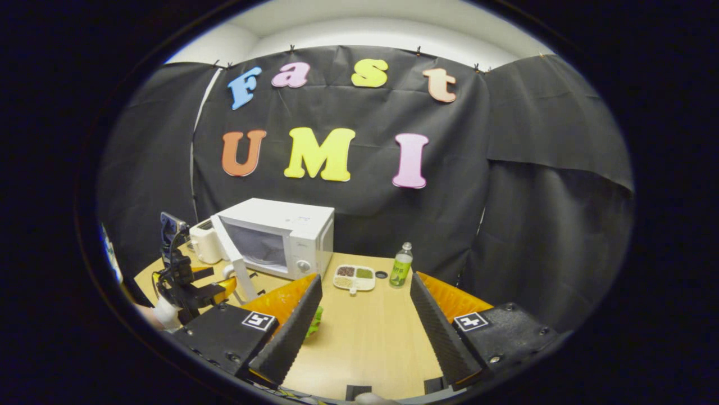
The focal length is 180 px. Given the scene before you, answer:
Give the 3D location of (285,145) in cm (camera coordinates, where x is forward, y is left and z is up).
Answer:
(85.0, 40.4, 36.2)

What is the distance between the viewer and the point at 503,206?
0.693m

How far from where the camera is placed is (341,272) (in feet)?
2.216

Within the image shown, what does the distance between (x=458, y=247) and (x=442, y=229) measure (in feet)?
0.587

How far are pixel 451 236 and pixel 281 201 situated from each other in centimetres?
97.4

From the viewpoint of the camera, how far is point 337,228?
948 mm

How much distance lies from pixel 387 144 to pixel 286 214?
60.1 cm

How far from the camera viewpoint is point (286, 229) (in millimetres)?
509

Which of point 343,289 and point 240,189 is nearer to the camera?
point 343,289

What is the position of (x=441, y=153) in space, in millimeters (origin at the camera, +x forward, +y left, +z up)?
(818, -406, 301)

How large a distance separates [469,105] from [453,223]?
0.775 metres

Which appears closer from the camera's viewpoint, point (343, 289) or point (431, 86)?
point (343, 289)

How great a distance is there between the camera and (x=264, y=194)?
3.011ft

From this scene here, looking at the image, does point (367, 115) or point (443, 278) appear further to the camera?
point (443, 278)

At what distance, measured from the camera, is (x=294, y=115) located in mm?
808

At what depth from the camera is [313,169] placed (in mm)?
888

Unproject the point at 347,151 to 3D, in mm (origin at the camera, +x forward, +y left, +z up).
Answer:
(868, 71, 313)

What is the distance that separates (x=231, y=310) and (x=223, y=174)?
3.934 ft

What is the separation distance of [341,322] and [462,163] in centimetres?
95.6

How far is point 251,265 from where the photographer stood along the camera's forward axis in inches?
23.17

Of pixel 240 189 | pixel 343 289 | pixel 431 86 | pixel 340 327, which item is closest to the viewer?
pixel 340 327

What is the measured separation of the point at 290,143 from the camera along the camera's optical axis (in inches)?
33.40

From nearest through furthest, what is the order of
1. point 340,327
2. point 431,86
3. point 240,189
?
point 340,327, point 431,86, point 240,189
